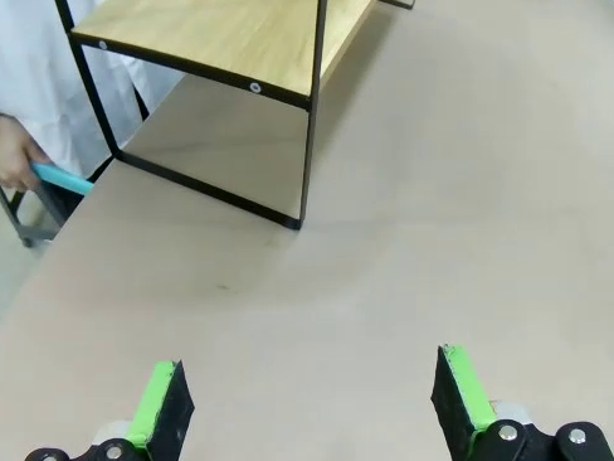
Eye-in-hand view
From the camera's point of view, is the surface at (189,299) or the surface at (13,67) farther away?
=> The surface at (13,67)
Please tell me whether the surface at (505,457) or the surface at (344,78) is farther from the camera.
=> The surface at (344,78)
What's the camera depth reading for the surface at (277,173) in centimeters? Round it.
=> Approximately 44 cm
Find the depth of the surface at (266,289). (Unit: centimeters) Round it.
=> Approximately 38 cm
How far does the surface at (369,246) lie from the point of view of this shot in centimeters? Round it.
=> Approximately 40 cm
